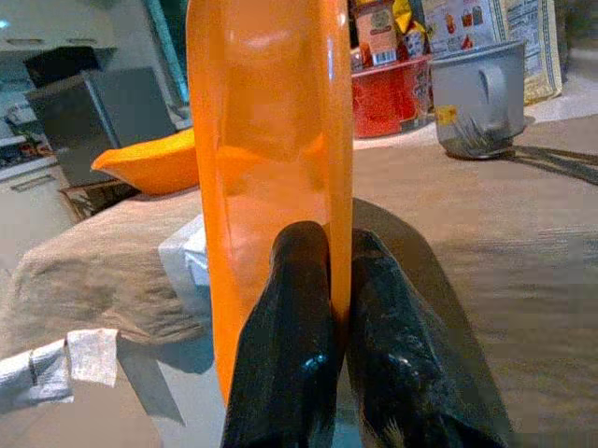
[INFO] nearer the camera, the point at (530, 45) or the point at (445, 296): point at (445, 296)
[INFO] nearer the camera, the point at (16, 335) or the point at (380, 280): point at (380, 280)
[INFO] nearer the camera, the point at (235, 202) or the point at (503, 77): point at (235, 202)
